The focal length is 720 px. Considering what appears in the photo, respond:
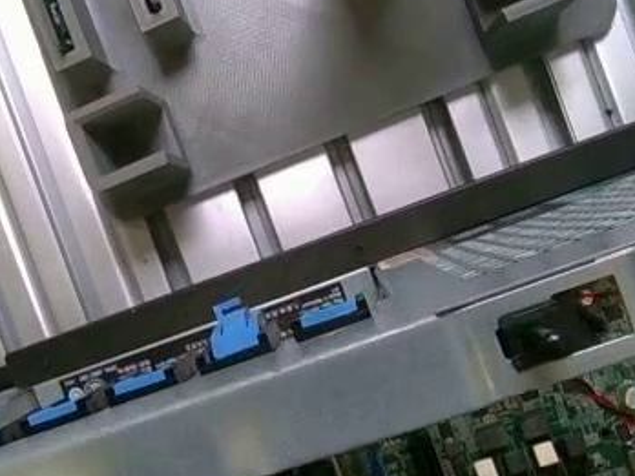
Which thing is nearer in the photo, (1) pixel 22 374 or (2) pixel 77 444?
(2) pixel 77 444

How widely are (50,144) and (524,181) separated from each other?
189mm

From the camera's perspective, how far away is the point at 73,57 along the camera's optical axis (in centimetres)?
26.1

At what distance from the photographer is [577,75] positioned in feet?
0.942

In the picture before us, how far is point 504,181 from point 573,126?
3.9cm

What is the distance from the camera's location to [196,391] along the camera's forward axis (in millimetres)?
126

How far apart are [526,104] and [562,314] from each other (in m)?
0.186

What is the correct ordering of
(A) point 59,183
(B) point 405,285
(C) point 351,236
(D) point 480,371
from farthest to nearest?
(A) point 59,183 > (C) point 351,236 > (B) point 405,285 > (D) point 480,371

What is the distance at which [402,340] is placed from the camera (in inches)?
4.65

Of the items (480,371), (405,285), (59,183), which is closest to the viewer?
(480,371)

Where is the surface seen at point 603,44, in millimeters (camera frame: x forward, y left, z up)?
(287, -106, 72)

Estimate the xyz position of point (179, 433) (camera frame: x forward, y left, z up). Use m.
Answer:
(0.119, 0.023, -0.033)

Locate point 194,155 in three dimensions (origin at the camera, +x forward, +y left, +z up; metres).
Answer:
(0.287, 0.050, 0.033)

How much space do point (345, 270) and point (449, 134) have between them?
0.068m

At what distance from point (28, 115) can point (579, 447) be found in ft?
0.810

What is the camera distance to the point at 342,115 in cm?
28.6

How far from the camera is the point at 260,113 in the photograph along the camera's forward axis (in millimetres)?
286

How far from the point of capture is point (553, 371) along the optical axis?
11.8 cm

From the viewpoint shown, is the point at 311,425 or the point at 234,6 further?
the point at 234,6

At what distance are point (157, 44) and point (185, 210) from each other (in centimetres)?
6.6

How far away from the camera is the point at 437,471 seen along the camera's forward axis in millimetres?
264

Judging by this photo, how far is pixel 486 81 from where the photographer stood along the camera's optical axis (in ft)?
0.945
